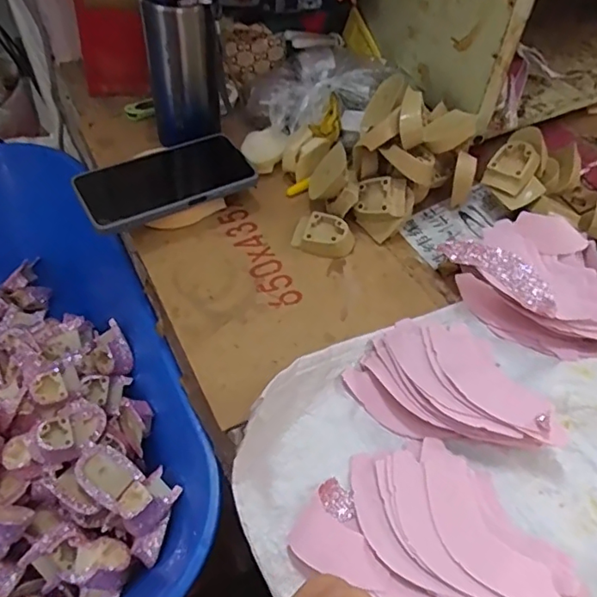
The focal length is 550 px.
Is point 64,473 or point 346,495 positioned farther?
point 64,473

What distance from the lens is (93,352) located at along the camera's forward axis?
590 mm

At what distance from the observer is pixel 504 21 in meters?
0.468

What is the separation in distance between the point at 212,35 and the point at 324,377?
335mm

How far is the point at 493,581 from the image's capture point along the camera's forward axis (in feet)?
1.169

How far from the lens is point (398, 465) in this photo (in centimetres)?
39.9

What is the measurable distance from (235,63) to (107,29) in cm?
14.1

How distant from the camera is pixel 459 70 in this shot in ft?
1.795

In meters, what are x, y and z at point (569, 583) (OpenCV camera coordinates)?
(0.177, 0.187, 0.362)

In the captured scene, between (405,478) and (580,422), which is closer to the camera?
(405,478)

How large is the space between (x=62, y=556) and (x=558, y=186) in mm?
579

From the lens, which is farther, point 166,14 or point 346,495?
point 166,14

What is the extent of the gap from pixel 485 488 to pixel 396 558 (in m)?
0.085

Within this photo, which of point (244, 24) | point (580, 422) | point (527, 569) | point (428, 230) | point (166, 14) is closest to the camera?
point (527, 569)

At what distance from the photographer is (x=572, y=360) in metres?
0.462

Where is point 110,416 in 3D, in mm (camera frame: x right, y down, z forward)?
(-193, 121, 566)

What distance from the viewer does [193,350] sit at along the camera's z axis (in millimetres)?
458

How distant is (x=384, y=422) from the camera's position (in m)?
0.431

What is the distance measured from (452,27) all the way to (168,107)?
11.49 inches

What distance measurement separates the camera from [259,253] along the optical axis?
0.526 meters

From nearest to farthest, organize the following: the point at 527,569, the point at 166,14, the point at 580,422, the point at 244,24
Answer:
1. the point at 527,569
2. the point at 580,422
3. the point at 166,14
4. the point at 244,24

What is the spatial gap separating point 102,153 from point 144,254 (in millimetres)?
163

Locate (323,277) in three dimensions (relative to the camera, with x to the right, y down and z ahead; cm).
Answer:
(2.3, -2.0, 51.3)
